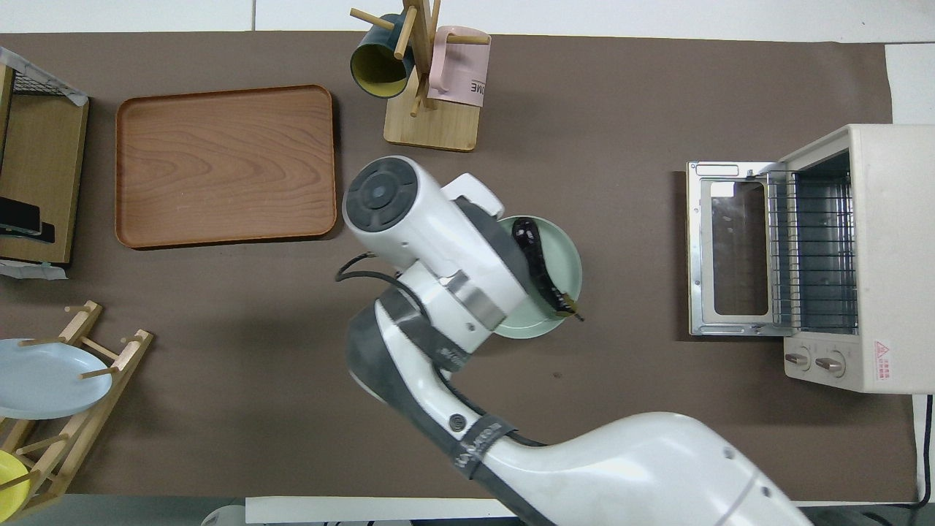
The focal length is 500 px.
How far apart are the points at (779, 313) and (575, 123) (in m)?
0.46
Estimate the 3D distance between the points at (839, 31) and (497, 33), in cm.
61.1
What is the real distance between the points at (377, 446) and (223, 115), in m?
0.63
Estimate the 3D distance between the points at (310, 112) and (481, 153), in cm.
30.6
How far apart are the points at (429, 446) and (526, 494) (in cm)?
49.7
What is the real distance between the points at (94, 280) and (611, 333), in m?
0.88
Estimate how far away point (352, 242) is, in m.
0.85
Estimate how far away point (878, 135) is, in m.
0.67
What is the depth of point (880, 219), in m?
0.66
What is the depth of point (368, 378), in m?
0.41
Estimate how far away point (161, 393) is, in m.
0.83
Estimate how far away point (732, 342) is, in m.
0.84
